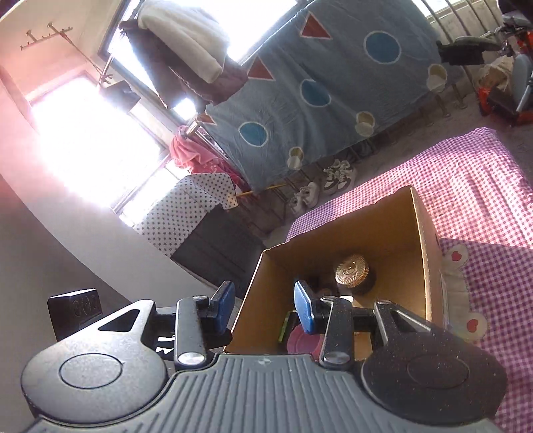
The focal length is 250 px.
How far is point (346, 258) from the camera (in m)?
0.375
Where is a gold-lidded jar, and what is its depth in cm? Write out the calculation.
Pixel: (354, 274)
Endpoints: (337, 285), (370, 267)
Apparent span = √((370 - 337)² + (285 - 267)²) = 38 px
Actual span ≈ 5.5 cm
Depth = focal length · actual span / apparent span = 250 · 5.5 / 38 = 36.2 cm
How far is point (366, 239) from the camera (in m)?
0.353
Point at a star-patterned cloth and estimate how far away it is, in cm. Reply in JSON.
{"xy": [176, 215], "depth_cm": 120.3}
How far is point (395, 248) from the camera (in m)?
0.344
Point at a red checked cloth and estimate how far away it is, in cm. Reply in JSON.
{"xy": [476, 194], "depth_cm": 27.6}
